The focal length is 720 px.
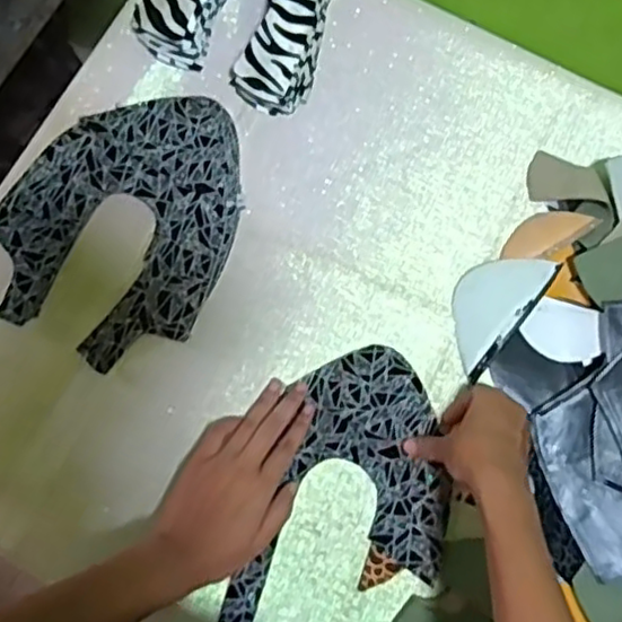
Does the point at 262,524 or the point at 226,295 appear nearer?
the point at 262,524

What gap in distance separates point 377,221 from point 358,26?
0.194 m

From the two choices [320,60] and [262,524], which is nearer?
[262,524]

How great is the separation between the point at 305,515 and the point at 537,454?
0.198 m

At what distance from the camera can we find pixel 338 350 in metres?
0.640

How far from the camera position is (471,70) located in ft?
2.164

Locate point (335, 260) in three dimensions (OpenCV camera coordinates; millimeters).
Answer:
(23, -47, 650)

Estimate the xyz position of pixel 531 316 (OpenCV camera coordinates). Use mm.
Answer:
(193, 4, 629)

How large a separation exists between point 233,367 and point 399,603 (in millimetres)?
229

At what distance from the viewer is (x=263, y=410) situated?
62.3cm

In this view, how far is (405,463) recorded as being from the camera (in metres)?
0.626

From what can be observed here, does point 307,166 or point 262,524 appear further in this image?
point 307,166

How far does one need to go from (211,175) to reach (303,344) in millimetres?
168

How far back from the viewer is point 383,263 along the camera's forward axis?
647 millimetres

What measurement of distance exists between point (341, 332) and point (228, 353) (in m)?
0.099

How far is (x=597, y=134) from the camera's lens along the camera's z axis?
25.64 inches

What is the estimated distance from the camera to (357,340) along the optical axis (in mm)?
640

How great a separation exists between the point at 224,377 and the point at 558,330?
0.291m

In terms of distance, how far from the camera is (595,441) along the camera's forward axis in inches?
23.73

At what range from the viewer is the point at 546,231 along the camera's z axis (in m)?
0.639

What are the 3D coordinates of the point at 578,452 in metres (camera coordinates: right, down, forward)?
(0.221, 0.114, 0.608)
